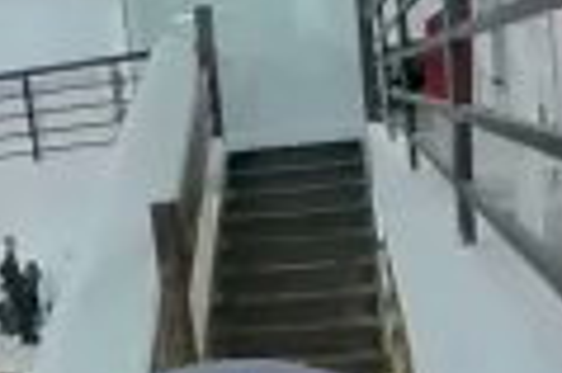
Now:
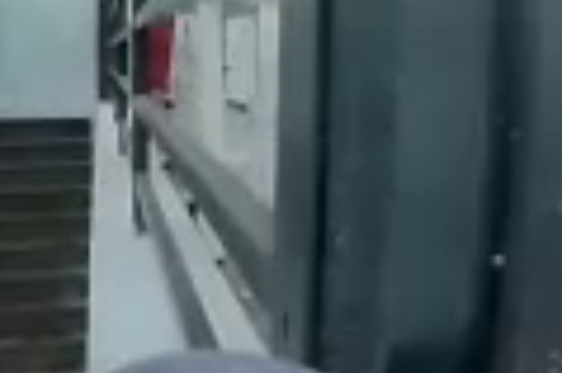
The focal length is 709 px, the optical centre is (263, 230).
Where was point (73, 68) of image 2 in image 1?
[338, 93]
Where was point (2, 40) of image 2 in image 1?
[265, 72]
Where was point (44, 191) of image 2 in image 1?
[322, 212]
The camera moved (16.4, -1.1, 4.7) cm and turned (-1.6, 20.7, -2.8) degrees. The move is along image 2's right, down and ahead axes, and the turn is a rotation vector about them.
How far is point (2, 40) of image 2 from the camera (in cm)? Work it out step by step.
Same point in image 1: (265, 72)
Lens distortion: too large to triangulate
Depth by eye ≈ 726.3 cm
